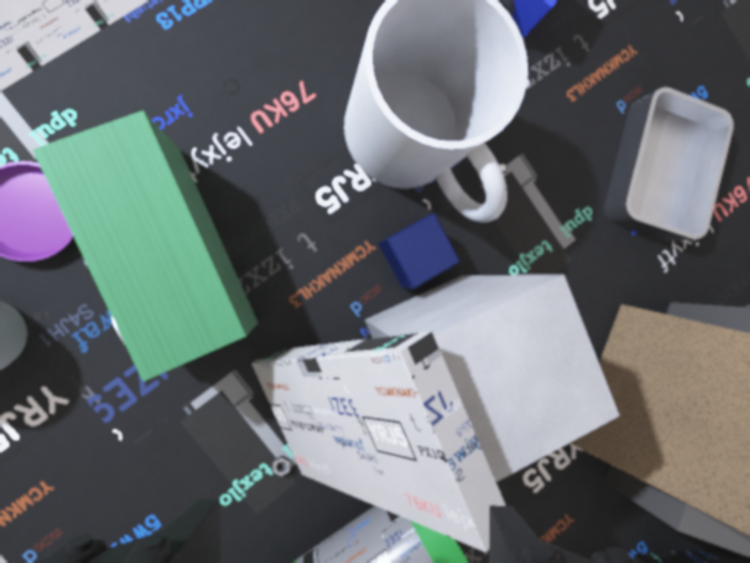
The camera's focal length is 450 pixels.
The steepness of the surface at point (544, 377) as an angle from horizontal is 0°.
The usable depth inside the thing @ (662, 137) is 18 mm.
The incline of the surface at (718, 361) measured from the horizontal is 62°.
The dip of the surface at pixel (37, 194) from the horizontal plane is 0°.
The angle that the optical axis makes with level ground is 81°.
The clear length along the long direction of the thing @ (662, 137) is 84 mm.
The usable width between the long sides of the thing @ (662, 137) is 57 mm.
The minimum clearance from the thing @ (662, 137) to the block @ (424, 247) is 121 mm.
